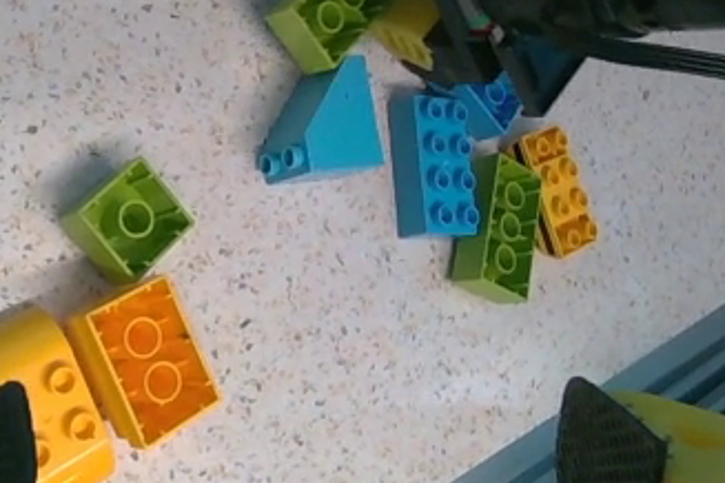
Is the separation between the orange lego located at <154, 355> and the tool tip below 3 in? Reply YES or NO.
NO

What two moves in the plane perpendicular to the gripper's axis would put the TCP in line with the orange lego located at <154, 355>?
1.9 in left and 5.0 in down

